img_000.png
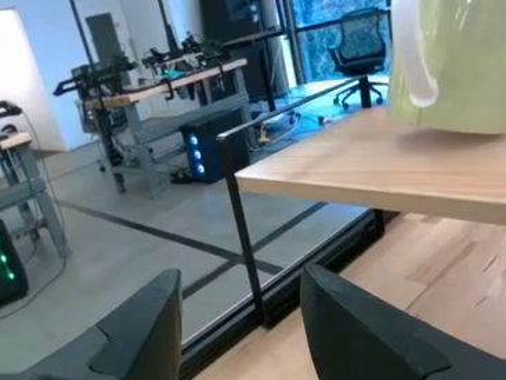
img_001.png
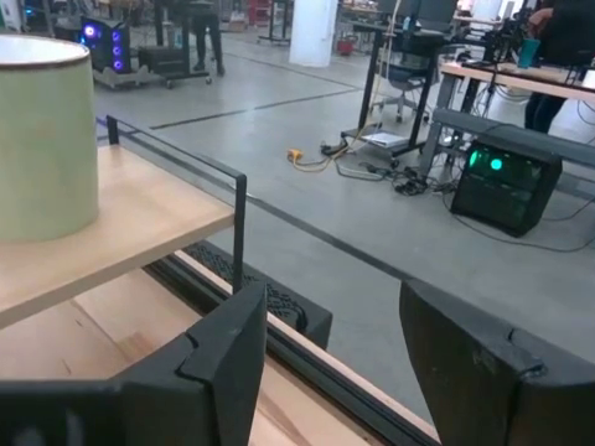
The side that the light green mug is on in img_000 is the right.
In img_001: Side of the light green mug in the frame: left.
